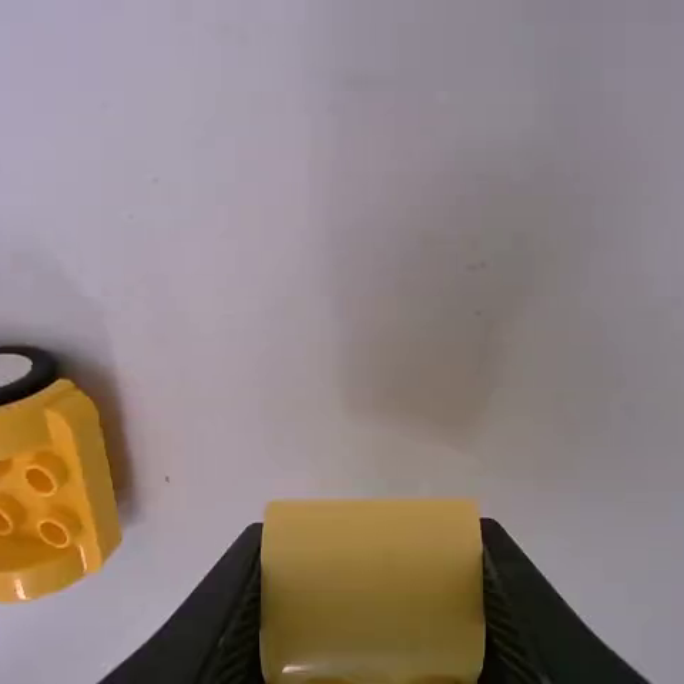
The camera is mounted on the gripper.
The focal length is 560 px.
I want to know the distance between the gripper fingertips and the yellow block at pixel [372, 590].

19 mm

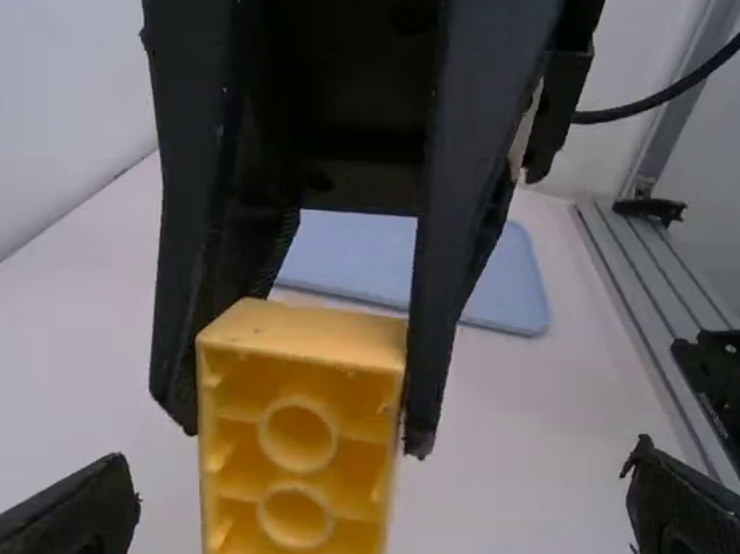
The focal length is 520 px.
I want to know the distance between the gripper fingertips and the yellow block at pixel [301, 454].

17 mm

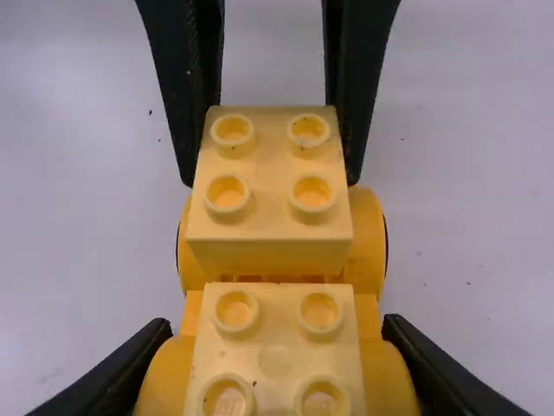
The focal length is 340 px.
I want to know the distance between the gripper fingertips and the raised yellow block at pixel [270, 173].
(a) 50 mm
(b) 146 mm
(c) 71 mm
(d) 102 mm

a

